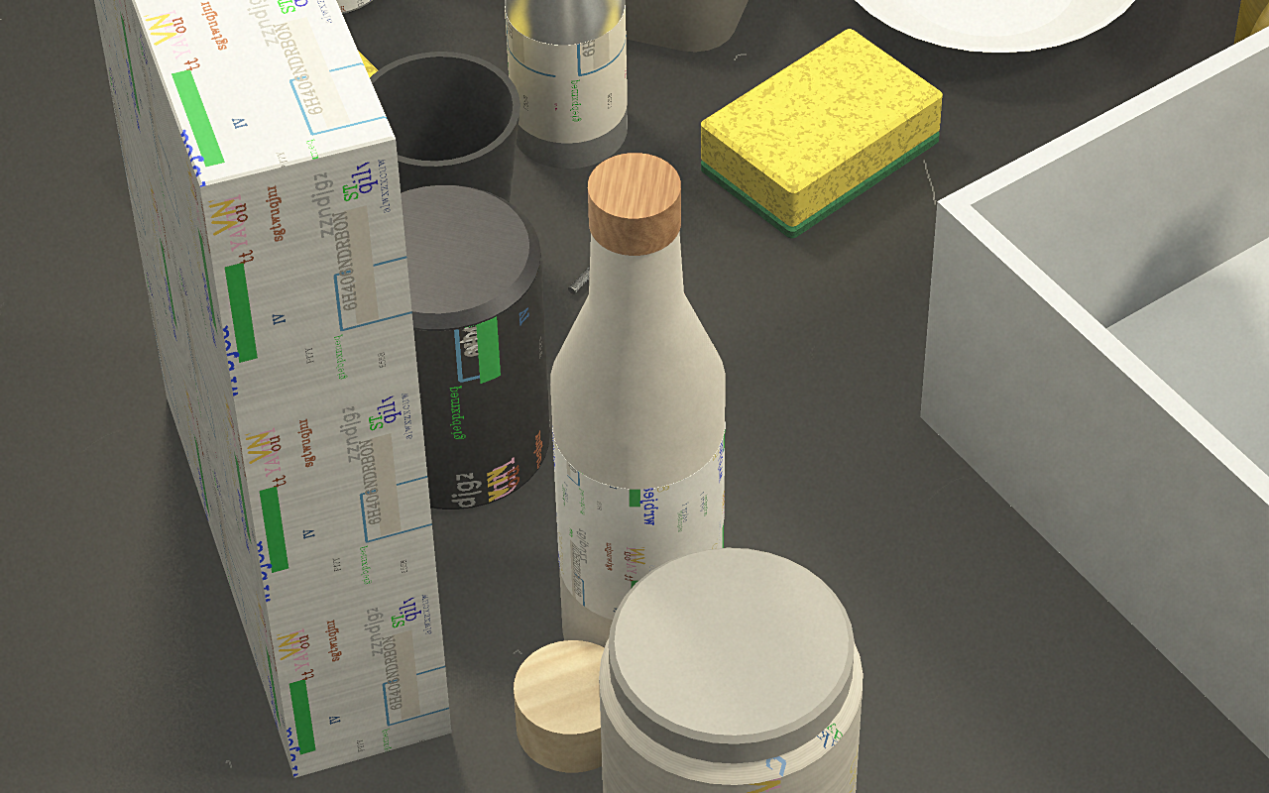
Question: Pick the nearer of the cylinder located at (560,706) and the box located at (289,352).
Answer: the box

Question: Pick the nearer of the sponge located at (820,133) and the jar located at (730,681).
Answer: the jar

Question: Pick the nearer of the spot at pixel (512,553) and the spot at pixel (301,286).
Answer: the spot at pixel (301,286)

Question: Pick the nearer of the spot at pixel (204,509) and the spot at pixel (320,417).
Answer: the spot at pixel (320,417)

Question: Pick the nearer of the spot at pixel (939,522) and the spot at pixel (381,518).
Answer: the spot at pixel (381,518)

